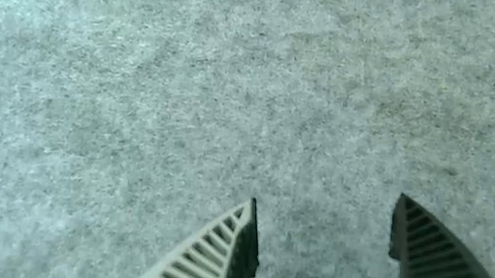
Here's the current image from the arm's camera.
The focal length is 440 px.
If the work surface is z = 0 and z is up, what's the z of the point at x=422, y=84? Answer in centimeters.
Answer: about 0.0 cm
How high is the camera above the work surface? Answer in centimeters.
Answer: about 17.3 cm
